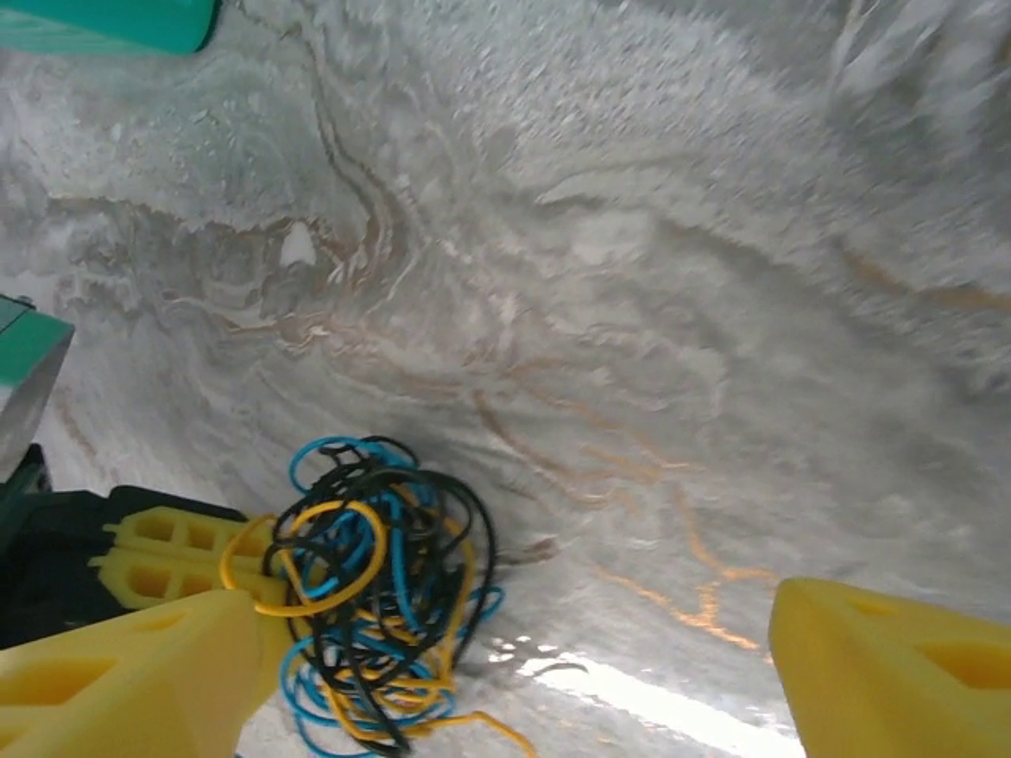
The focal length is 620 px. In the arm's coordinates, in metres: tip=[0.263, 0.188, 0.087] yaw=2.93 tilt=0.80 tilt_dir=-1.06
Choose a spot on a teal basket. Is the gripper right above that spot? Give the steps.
Teal basket: pixel (177, 27)
Going straight down, the gripper lands at: (677, 550)
Gap right in the picture ≈ -0.201 m
Gap up in the picture ≈ 0.213 m
Picture right, in the arm's axes = (cos(yaw), sin(yaw)) = (cos(2.93), sin(2.93)) = (-0.978, 0.210)
Picture up, in the arm's axes = (-sin(yaw), cos(yaw)) = (-0.210, -0.978)
Move = gap right · picture right + gap up · picture up = -0.201 · (-0.978, 0.210) + 0.213 · (-0.210, -0.978) = (0.152, -0.251) m
New position = tip + move = (0.263, 0.188) + (0.152, -0.251) = (0.415, -0.063) m
Distance to move = √(0.152² + (-0.251)²) = 0.293 m
Lined up (within 0.02 m)? 0.293 ≥ 0.02, so no
